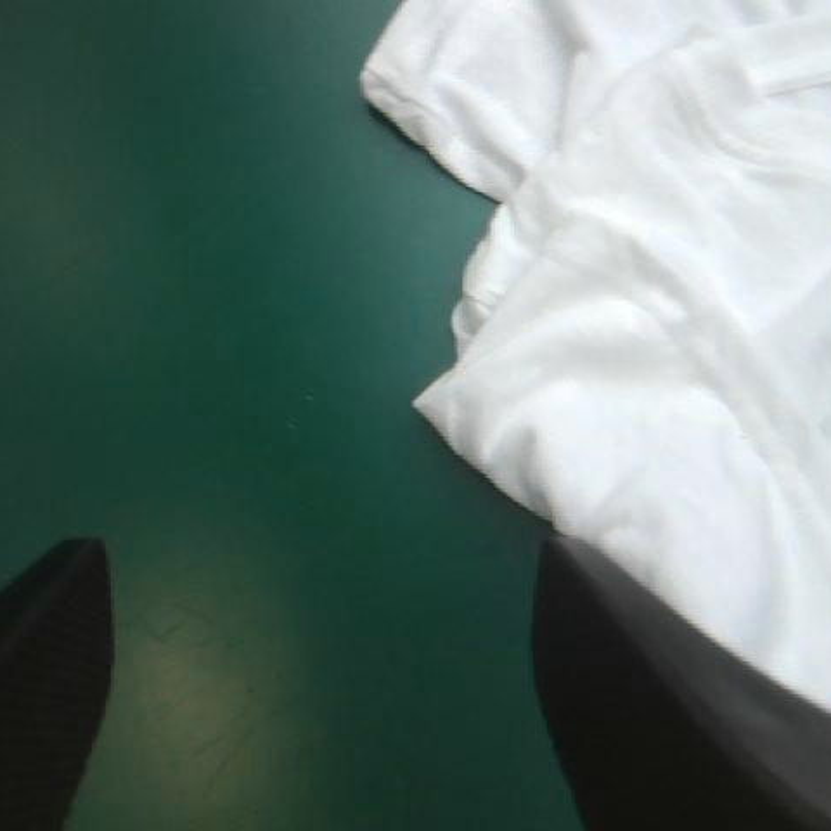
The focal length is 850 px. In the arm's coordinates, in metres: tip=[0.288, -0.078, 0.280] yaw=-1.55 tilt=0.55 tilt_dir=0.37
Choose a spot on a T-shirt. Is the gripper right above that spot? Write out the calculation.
T-shirt: pixel (674, 295)
Spot straight below the gripper: (440, 533)
Offset right in the picture: about 0.085 m
Offset up in the picture: about 0.079 m
Picture right, in the arm's axes = (cos(yaw), sin(yaw)) = (cos(-1.55), sin(-1.55)) = (0.021, -1.000)
Picture up, in the arm's axes = (-sin(yaw), cos(yaw)) = (1.000, 0.021)
Move = offset right * picture right + offset up * picture up = 0.085 * (0.021, -1.000) + 0.079 * (1.000, 0.021) = (0.081, -0.083) m
Target = tip + move = (0.288, -0.078) + (0.081, -0.083) = (0.369, -0.161) m
Distance to move = sqrt(0.081^2 + (-0.083)^2) = 0.116 m
Lined up (within 0.02 m)? 0.116 >= 0.02, so no
